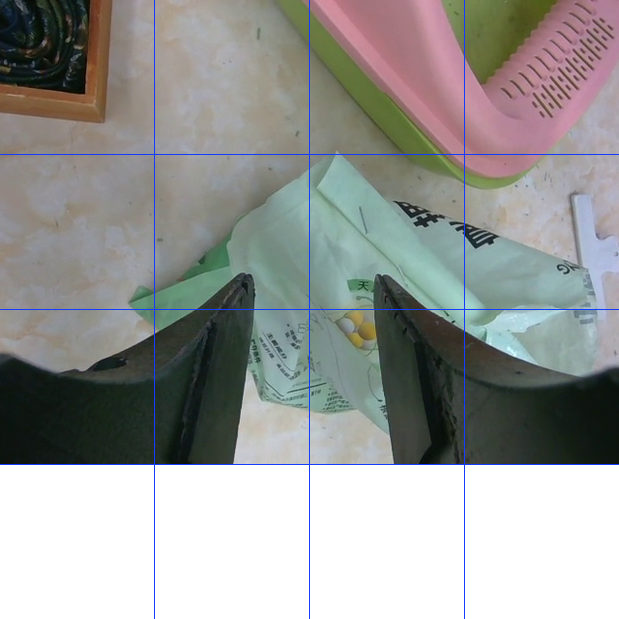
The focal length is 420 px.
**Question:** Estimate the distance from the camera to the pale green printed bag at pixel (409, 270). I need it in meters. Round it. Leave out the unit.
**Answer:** 0.20

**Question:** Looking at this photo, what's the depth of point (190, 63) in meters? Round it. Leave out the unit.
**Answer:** 0.34

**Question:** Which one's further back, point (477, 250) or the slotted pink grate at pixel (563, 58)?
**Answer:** slotted pink grate at pixel (563, 58)

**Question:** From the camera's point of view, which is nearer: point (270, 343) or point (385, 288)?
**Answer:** point (385, 288)

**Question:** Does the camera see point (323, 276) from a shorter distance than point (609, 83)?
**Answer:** Yes

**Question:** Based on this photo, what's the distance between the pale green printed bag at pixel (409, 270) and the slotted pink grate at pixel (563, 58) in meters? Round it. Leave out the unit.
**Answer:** 0.27

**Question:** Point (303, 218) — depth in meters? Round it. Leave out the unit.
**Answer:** 0.19

